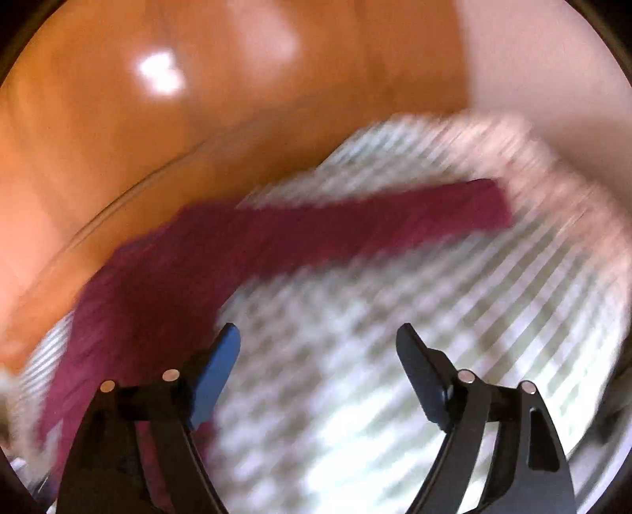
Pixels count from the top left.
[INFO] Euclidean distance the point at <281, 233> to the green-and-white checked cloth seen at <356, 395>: 22 centimeters
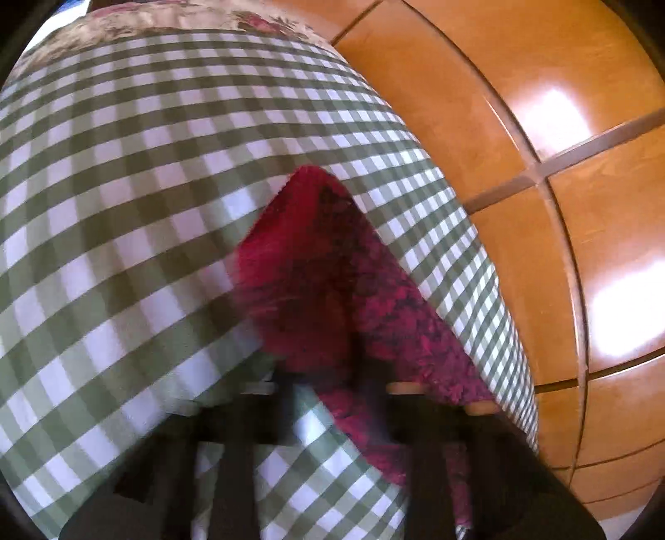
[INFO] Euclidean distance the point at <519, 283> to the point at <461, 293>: 20 centimeters
